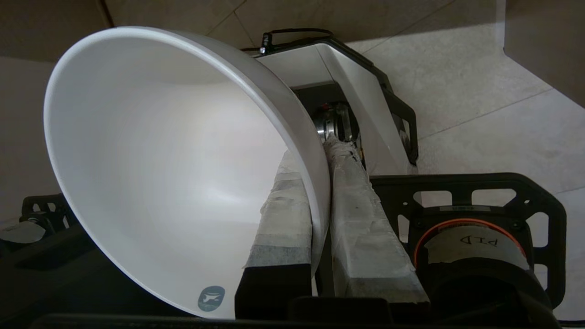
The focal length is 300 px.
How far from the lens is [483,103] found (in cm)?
88.2

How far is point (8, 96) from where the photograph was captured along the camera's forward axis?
2.817 feet

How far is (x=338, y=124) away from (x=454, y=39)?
40.2 centimetres

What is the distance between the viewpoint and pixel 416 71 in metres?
0.90

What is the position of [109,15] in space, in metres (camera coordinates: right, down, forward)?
(-0.722, -0.588, 1.131)

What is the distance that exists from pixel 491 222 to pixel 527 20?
0.57 meters

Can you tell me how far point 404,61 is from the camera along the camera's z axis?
2.926ft

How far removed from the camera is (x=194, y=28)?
104.4 cm

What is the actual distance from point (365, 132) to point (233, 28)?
1.937ft

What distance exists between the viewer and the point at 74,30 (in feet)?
3.35

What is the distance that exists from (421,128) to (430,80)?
15.7 cm

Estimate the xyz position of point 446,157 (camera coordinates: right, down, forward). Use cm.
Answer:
(51.1, -3.1, 99.8)

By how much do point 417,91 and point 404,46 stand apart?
0.472 ft

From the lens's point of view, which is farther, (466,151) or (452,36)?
(466,151)

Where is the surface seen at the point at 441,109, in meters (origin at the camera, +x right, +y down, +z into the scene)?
(0.460, -0.180, 0.926)

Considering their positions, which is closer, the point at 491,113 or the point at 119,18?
the point at 491,113

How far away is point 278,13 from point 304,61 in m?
0.30

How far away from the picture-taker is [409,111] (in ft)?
2.47

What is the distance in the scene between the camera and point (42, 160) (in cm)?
94.5

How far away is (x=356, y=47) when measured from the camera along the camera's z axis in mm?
914

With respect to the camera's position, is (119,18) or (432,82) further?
(119,18)
